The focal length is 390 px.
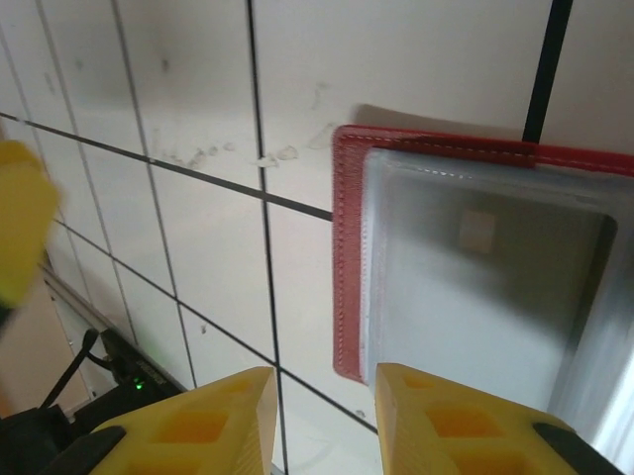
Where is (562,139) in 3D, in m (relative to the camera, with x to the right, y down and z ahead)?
(0.058, -0.024, 0.092)

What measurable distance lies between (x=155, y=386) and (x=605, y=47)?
1.260 ft

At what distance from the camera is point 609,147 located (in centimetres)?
8.6

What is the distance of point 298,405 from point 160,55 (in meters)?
0.193

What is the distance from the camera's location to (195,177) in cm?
20.1

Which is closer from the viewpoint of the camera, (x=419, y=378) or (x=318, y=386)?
(x=419, y=378)

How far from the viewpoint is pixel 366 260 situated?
133 mm

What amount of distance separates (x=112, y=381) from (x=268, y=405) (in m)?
0.498

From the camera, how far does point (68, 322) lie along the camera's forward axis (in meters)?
0.549

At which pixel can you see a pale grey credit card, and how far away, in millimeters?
(475, 298), 110 millimeters

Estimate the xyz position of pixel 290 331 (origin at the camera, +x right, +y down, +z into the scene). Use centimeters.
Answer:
(-1.3, 4.5, 19.5)

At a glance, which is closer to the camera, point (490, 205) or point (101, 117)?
point (490, 205)

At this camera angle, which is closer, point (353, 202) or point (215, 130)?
point (353, 202)

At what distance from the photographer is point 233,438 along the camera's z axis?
0.060 m

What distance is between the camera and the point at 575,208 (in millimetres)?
85

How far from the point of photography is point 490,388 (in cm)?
11.8

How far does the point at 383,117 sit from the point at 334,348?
0.310ft

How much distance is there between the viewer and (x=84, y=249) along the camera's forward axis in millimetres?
379
